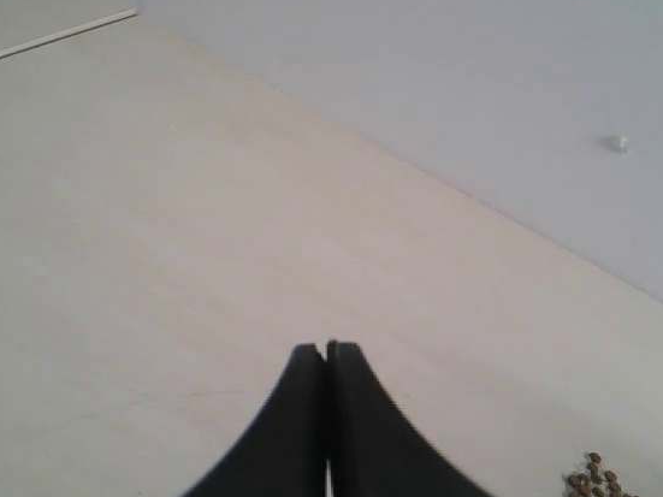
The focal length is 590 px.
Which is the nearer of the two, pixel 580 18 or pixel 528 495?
pixel 528 495

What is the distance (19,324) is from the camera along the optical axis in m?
0.308

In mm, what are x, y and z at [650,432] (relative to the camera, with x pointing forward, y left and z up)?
(466, -242, -140)

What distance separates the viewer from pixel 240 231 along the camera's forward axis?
17.31 inches

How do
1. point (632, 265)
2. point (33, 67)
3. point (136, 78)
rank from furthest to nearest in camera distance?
point (632, 265) > point (136, 78) > point (33, 67)

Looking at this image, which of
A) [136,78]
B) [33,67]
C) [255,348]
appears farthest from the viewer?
[136,78]

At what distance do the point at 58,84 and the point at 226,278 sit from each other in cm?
23.7

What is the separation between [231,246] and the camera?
422 millimetres

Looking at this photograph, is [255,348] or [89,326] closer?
[89,326]

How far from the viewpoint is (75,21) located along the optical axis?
1.899 ft

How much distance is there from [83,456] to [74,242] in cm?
14.2

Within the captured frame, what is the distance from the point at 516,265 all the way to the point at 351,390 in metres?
0.513

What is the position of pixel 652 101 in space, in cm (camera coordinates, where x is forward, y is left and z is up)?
(53.3, -28.4, 13.0)

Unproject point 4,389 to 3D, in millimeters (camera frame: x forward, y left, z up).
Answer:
(280, 154, -66)

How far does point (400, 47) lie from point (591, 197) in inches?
9.61

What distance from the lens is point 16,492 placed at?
0.250 meters

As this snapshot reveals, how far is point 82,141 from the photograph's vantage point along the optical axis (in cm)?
44.2

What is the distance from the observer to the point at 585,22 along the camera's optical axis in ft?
1.668

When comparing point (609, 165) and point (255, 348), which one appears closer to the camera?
point (255, 348)

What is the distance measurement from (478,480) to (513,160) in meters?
0.348

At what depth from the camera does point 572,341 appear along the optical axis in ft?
1.694

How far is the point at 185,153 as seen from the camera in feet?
1.594

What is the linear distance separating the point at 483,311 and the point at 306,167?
20.3 centimetres
